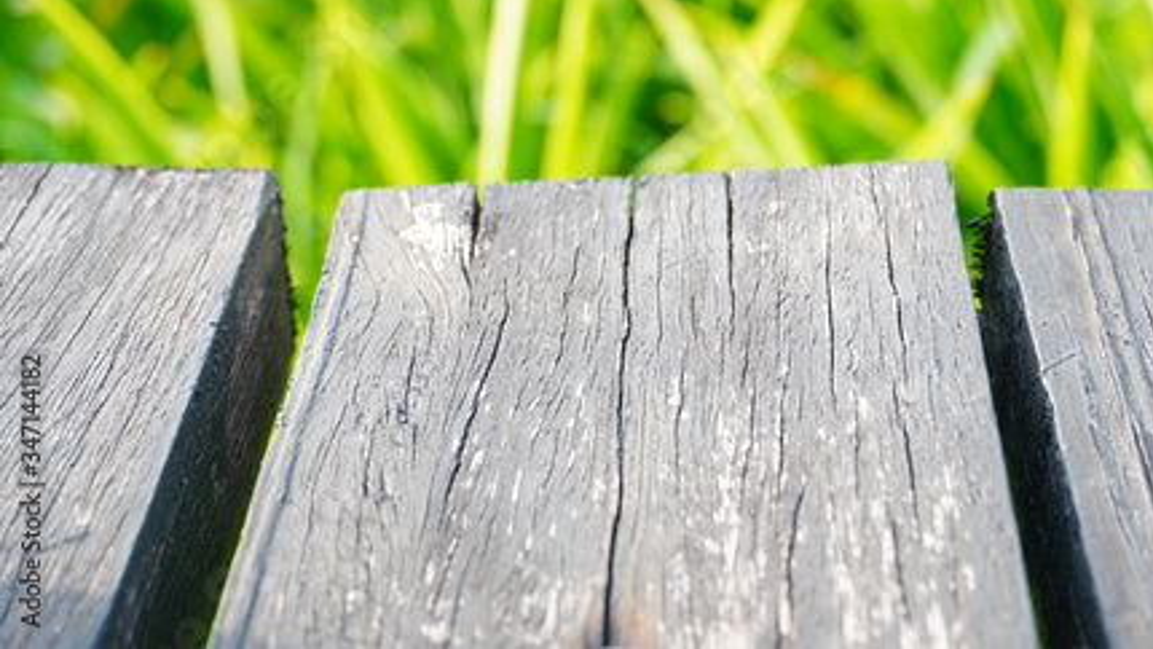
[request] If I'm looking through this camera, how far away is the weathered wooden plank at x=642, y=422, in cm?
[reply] 38.1 cm
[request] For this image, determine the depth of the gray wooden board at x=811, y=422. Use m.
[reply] 0.378 m
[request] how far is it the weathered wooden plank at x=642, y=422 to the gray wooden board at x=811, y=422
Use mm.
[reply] 35 mm
